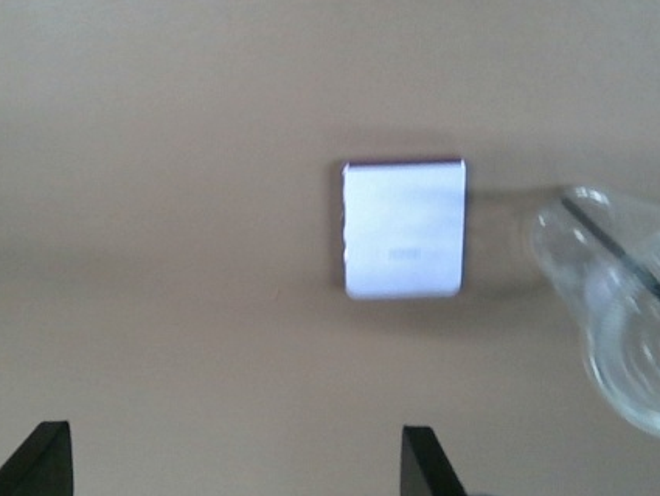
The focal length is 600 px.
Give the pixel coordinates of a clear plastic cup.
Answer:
[659,324]

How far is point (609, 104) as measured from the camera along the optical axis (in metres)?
0.371

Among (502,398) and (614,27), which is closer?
(614,27)

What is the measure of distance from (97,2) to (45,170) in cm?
11.2

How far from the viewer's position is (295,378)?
0.429 metres

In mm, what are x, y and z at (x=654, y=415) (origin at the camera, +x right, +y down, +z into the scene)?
(141, 73, 276)

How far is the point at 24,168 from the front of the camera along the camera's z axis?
1.233 feet

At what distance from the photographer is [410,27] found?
1.161 feet

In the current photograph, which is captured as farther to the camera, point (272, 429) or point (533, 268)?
point (272, 429)

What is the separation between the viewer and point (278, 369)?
0.426m

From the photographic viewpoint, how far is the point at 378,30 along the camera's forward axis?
0.354m

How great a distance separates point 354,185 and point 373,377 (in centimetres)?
14.1

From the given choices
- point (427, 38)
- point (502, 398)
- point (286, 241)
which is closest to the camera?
point (427, 38)

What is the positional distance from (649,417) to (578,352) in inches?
5.98

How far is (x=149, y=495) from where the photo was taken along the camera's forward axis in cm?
46.0

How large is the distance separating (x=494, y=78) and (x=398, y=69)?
58 mm

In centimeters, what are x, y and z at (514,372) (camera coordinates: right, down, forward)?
(12.7, 8.6, 43.0)

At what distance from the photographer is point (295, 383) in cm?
43.0
